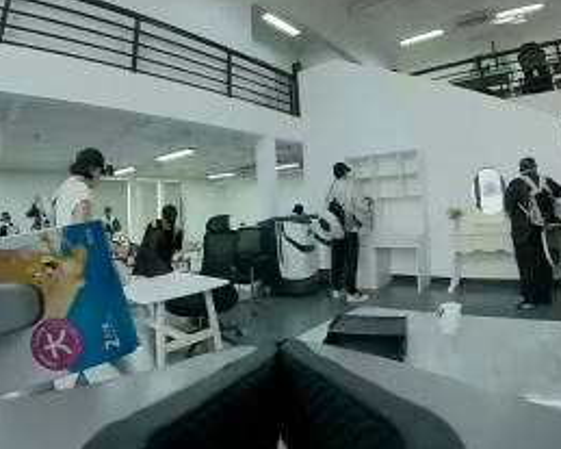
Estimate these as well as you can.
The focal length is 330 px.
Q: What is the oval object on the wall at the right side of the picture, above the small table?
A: A mirror
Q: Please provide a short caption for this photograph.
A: People in a bright, two-level workspace
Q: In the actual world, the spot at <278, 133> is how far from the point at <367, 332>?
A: About 4.3 m.
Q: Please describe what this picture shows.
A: The picture shows a bright, white-walled indoor workspace with a railed upper level, where several people stand among tables, office chairs and shelves, with a dark gripper in the foreground and a colorful package at the left.
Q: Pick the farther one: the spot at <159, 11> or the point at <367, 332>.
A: I'd go with the spot at <159, 11>.
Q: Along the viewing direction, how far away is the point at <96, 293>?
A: It's roughly 0.2 m from the lens.
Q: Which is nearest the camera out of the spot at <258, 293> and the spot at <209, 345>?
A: The spot at <209, 345>, it seems.
